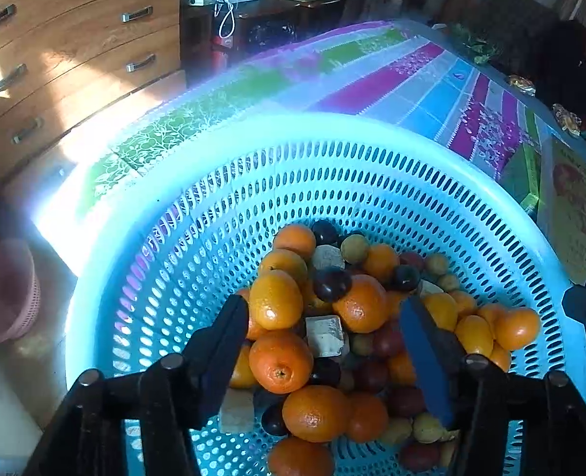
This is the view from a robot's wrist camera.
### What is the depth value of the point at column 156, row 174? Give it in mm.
That's 158 millimetres.

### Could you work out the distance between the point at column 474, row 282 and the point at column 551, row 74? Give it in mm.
Estimated: 1602 millimetres.

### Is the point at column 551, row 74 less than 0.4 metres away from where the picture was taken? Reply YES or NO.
NO

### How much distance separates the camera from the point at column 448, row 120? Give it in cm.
About 47.9 centimetres.

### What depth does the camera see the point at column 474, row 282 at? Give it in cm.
Its depth is about 24.3 centimetres.

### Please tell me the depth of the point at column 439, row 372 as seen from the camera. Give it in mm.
72 millimetres, roughly.

